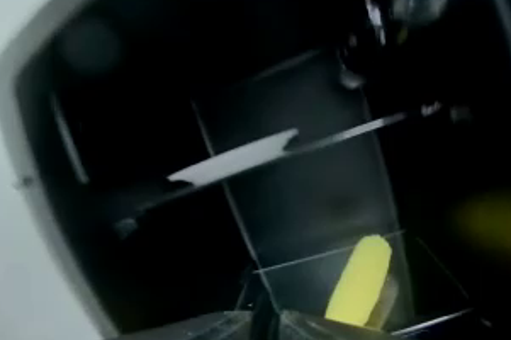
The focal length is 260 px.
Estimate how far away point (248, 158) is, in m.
0.28
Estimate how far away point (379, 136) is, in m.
0.40
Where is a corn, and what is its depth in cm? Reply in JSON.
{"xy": [360, 281], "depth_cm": 27.8}
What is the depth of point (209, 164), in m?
0.26
